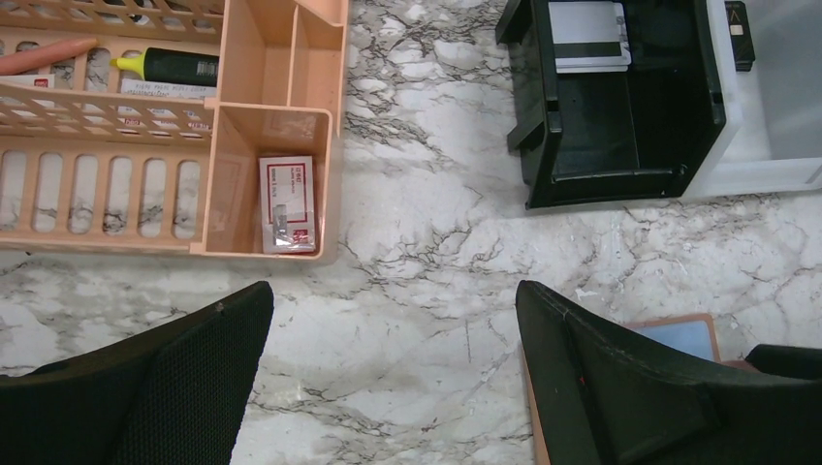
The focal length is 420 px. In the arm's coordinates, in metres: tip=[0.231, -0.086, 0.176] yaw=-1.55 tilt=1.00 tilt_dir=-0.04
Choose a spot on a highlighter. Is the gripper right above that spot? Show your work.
Highlighter: pixel (173, 67)
Going straight down, the gripper lands at: (381, 289)
Gap right in the image ≈ -0.150 m
Gap up in the image ≈ 0.155 m
Image right, in the arm's axes = (cos(yaw), sin(yaw)) = (cos(-1.55), sin(-1.55)) = (0.021, -1.000)
Image up, in the arm's axes = (-sin(yaw), cos(yaw)) = (1.000, 0.021)
Move = gap right × image right + gap up × image up = -0.150 × (0.021, -1.000) + 0.155 × (1.000, 0.021) = (0.152, 0.153) m
Target = tip + move = (0.231, -0.086) + (0.152, 0.153) = (0.383, 0.067) m
Distance to move = √(0.152² + 0.153²) = 0.216 m
Lined up (within 0.02 m)? 0.216 ≥ 0.02, so no
